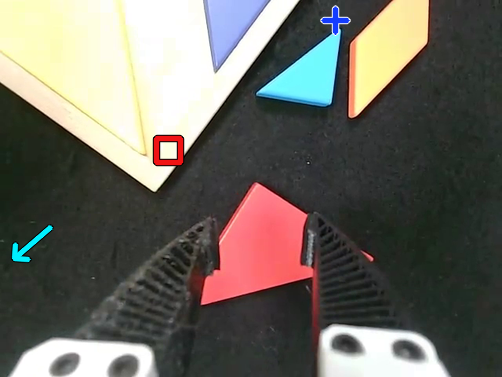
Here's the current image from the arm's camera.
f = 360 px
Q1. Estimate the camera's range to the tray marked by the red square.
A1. 162 mm.

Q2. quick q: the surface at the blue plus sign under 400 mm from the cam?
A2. Yes.

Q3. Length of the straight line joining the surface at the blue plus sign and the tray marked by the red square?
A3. 98 mm.

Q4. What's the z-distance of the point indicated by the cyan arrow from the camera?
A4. 159 mm.

